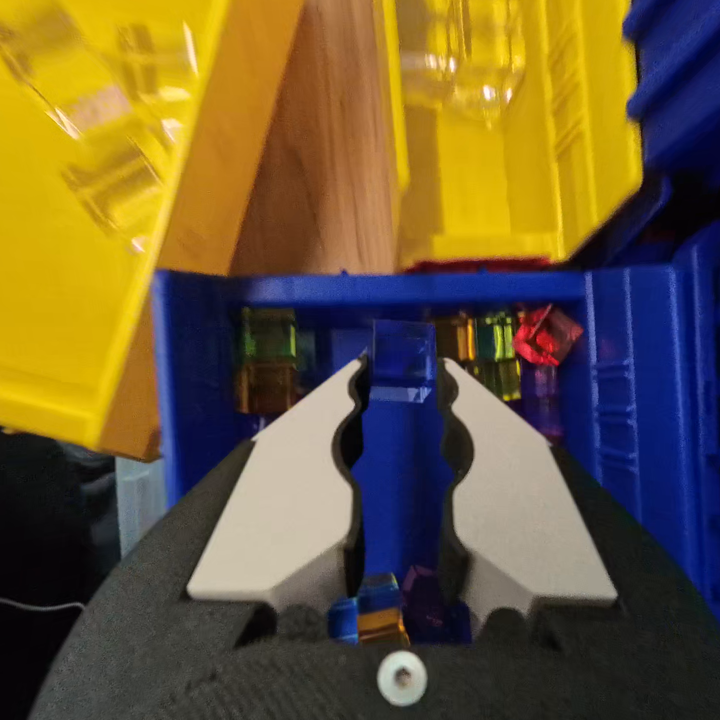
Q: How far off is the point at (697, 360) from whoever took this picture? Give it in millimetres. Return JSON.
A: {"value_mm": 163}
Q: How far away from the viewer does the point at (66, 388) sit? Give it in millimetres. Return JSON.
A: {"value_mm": 235}
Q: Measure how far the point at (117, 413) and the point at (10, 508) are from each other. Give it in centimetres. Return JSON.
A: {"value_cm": 26.3}
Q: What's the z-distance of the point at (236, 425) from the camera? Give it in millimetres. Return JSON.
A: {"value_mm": 201}
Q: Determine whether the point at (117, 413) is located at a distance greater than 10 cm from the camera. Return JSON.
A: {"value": true}
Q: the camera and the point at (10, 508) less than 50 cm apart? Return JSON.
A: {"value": true}
